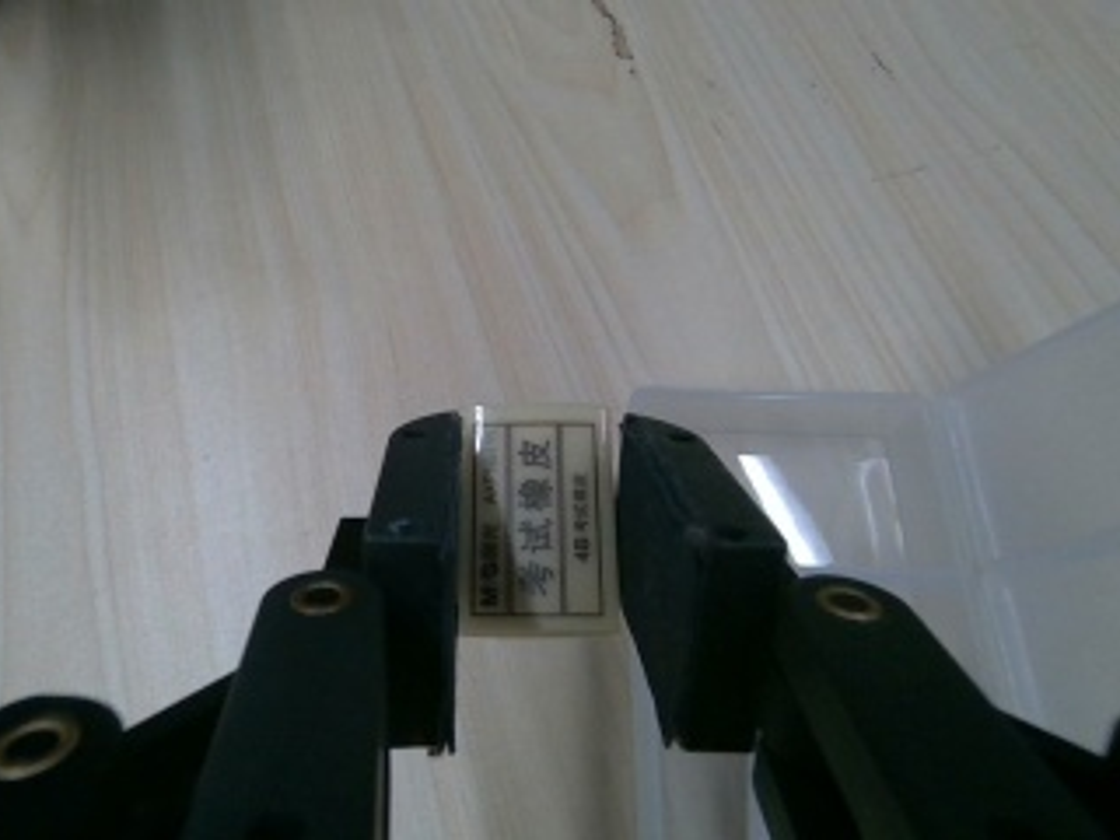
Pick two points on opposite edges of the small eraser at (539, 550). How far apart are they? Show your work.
Real size ≈ 2.7 cm
Opposite edges: (539, 407), (539, 635)
Size in the image = 635 − 407 = 228 px
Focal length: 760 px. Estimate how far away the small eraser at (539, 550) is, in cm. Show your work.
Depth = focal length × real size ÷ size in the image = 760 × 2.7 ÷ 228 = 9.0 cm
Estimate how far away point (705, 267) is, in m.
0.217
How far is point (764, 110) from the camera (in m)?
0.243
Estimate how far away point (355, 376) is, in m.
0.202
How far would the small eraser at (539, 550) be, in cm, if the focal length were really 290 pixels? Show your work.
Depth = focal length × real size ÷ size in the image = 290 × 2.7 ÷ 228 = 3.4 cm
